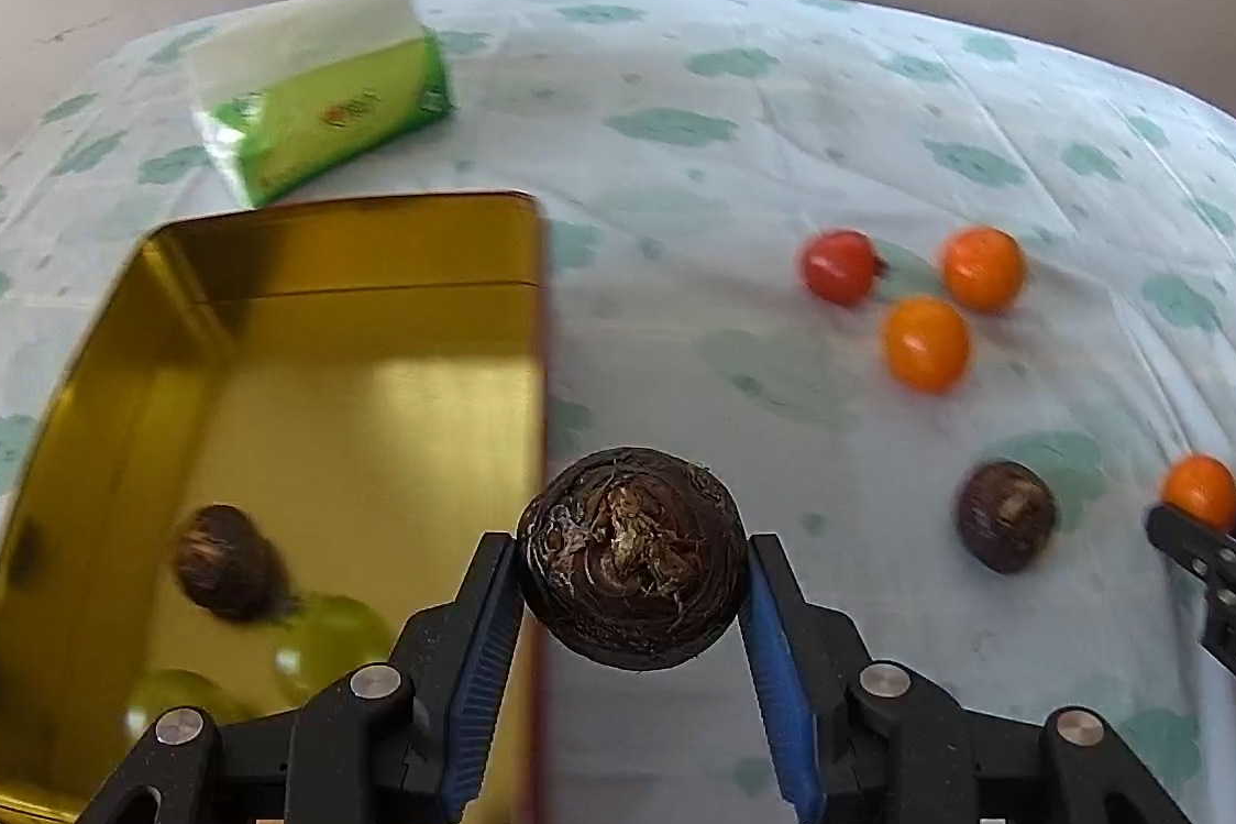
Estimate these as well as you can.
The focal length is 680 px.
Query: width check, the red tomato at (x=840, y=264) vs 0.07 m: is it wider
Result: no
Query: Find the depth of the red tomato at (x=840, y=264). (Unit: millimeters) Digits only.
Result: 263
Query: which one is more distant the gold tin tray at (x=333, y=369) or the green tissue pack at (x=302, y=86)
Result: green tissue pack
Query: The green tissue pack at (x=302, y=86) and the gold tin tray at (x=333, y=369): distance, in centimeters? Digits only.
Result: 16.0
